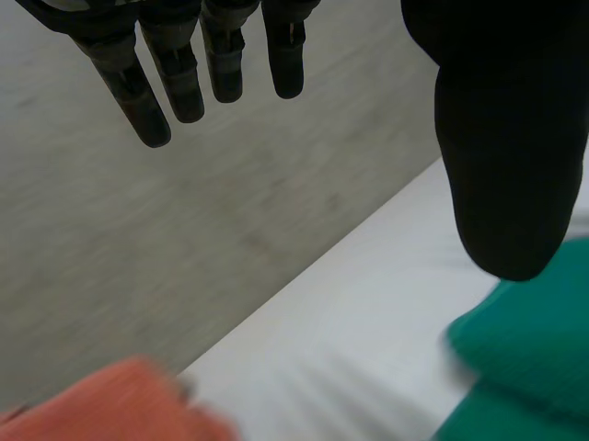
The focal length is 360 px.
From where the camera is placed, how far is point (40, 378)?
547 mm

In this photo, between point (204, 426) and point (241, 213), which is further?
point (241, 213)

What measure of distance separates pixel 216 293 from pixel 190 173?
21.9cm

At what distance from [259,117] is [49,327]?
49.4 cm

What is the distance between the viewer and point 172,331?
618 millimetres

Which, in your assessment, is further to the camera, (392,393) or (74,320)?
(74,320)

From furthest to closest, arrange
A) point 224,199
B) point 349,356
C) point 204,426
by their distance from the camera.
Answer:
point 224,199 > point 349,356 > point 204,426

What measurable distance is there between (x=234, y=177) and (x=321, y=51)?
31.9 cm

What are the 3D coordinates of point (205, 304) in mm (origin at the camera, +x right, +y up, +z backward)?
(-159, -144, -639)

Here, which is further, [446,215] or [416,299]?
[446,215]

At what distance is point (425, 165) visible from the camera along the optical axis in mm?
823

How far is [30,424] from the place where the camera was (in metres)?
0.26

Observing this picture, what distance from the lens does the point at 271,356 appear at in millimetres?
476

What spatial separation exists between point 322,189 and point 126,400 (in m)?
0.53

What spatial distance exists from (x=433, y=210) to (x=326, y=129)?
0.28 m

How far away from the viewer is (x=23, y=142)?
540mm

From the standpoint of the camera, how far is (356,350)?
381 millimetres

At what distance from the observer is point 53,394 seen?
0.55 metres

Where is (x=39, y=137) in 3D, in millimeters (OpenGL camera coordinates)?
(-392, 132, -548)

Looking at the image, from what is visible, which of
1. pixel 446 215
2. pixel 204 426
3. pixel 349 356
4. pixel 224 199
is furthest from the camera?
pixel 224 199

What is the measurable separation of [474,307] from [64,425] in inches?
13.15

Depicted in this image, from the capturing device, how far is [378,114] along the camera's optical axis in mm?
777

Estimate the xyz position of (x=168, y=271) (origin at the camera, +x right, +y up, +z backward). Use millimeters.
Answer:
(-216, -82, -617)
